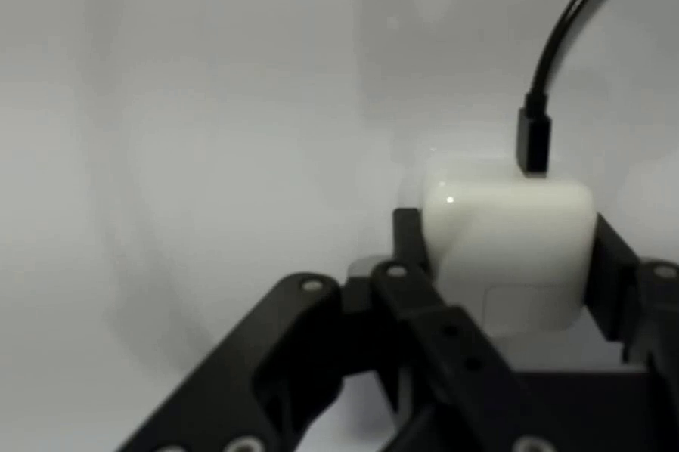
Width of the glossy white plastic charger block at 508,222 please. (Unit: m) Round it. 0.04 meters
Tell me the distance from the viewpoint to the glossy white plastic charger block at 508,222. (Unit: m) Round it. 0.14 meters
